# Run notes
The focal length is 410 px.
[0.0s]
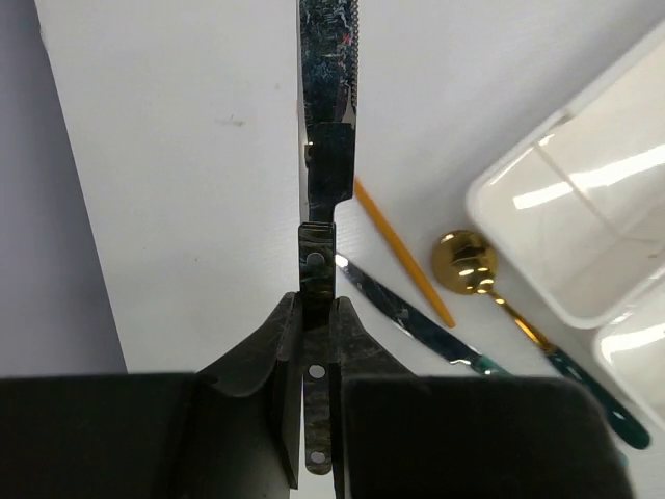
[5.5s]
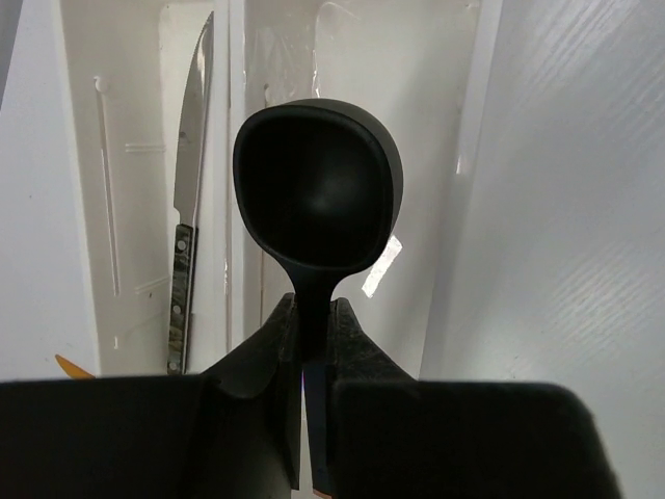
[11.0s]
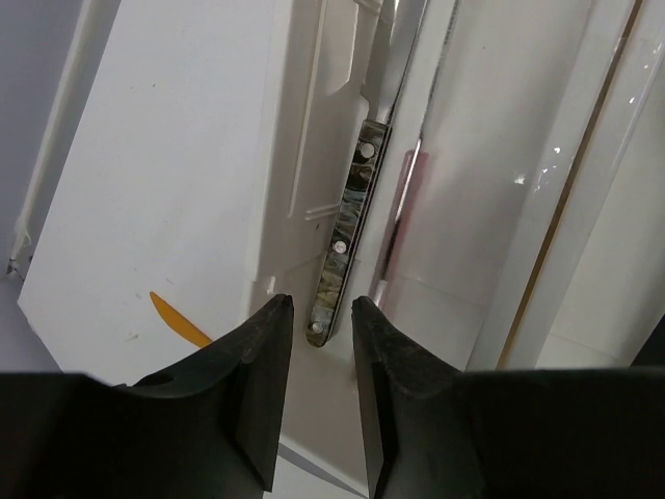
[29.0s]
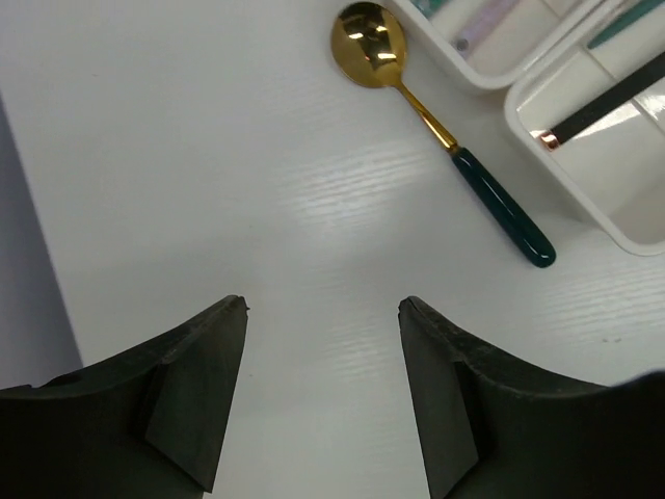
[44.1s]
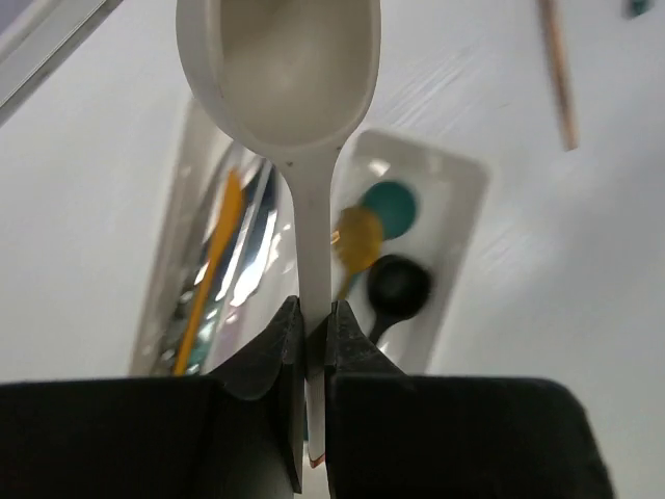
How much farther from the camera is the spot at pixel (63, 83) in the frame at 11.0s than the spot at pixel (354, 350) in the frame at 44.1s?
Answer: 206 millimetres
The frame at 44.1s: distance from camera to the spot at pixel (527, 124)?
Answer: 301 millimetres
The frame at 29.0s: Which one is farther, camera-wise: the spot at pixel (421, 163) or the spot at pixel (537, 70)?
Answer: the spot at pixel (421, 163)
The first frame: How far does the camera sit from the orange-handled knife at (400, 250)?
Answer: 274 millimetres
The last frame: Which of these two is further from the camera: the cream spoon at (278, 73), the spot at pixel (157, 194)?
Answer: the spot at pixel (157, 194)
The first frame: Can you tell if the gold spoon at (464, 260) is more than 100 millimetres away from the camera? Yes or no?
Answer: yes
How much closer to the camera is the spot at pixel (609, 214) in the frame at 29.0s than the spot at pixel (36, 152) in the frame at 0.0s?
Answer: 65 millimetres
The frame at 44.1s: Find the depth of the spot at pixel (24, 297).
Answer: 301 millimetres
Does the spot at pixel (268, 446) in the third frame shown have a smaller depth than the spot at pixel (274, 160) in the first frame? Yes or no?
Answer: yes
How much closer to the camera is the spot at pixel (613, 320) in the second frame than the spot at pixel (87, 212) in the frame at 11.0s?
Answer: 126 millimetres
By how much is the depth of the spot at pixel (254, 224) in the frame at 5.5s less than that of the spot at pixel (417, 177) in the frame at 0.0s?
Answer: 153 millimetres
